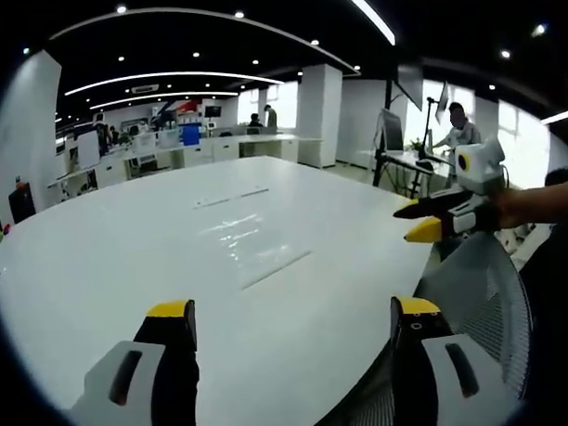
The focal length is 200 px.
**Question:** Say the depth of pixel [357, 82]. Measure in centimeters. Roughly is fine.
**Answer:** 420 cm

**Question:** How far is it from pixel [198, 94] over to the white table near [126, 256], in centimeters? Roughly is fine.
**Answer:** 714 cm

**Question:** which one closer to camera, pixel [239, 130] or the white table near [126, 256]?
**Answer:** The white table near [126, 256]

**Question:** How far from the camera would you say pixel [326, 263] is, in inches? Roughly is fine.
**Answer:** 15 in

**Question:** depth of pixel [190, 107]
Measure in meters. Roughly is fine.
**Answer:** 5.57 m

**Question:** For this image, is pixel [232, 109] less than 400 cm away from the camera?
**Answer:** No

